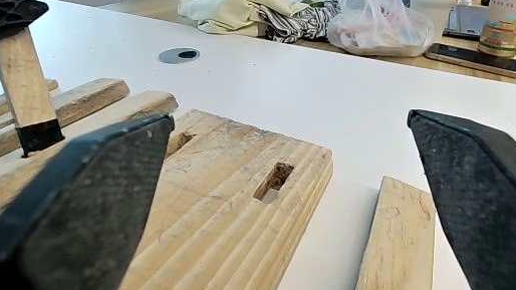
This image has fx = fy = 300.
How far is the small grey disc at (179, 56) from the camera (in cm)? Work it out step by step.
Actual size: about 5.9 cm
Opposite edges: (159, 56), (199, 56)
Size in pixels = 199 - 159 = 40 px
Distance = focal length * actual size / size in pixels = 300 * 5.9 / 40 = 44.2 cm
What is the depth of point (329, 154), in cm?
22.5
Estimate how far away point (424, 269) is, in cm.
15.6
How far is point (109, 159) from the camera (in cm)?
6.7
